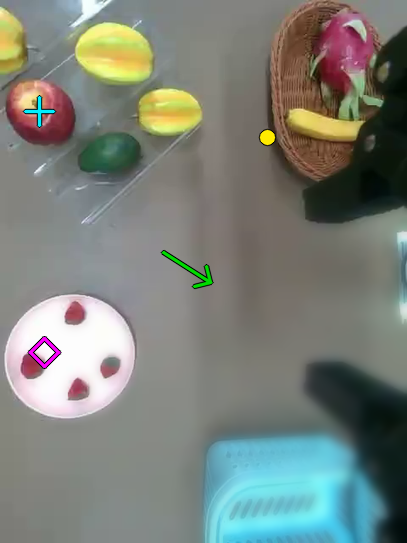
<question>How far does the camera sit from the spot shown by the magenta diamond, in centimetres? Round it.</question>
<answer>Approximately 53 centimetres</answer>
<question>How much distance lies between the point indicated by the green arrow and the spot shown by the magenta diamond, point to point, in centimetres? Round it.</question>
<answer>Approximately 30 centimetres</answer>
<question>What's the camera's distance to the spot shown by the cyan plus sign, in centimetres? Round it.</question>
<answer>Approximately 40 centimetres</answer>
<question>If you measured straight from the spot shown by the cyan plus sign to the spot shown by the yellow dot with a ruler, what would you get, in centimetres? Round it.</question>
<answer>Approximately 41 centimetres</answer>
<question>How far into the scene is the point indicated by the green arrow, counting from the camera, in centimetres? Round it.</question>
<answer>Approximately 60 centimetres</answer>
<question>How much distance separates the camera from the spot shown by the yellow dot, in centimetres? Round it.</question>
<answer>Approximately 64 centimetres</answer>
